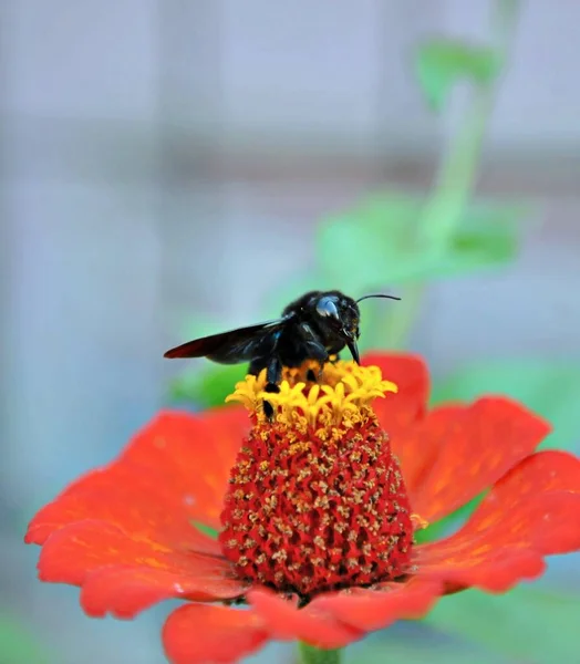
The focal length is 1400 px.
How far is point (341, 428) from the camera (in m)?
0.167
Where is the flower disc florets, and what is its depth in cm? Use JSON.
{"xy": [317, 486], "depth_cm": 16.2}
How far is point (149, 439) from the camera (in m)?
0.184
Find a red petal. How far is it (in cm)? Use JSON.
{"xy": [130, 570], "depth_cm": 15.0}
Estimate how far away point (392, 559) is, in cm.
16.3
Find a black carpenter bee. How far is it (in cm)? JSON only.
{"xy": [288, 338], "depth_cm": 16.8}
